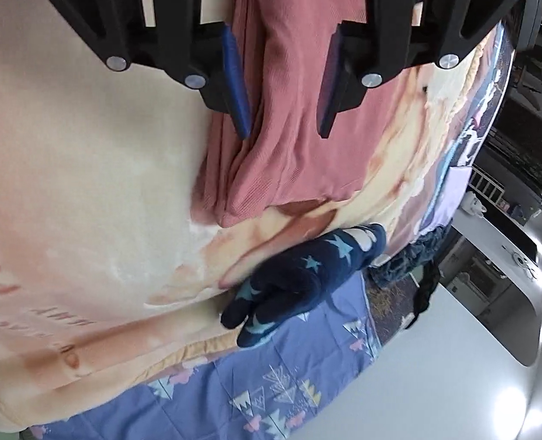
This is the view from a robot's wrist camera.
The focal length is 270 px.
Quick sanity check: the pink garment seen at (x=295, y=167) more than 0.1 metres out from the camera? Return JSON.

{"value": true}

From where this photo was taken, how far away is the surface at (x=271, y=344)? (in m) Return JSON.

{"value_m": 0.922}

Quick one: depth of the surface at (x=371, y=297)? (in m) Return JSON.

{"value_m": 1.237}

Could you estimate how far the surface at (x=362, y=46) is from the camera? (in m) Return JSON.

{"value_m": 0.063}

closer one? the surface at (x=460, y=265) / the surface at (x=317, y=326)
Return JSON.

{"value": "surface at (x=317, y=326)"}

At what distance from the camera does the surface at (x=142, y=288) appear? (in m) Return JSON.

{"value_m": 0.239}

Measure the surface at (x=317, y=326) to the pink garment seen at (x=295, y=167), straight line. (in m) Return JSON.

{"value_m": 0.965}

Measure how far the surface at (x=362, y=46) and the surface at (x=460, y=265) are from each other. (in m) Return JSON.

{"value_m": 4.408}

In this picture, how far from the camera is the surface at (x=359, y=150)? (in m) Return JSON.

{"value_m": 0.263}

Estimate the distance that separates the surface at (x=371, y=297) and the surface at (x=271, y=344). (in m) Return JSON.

{"value_m": 0.601}

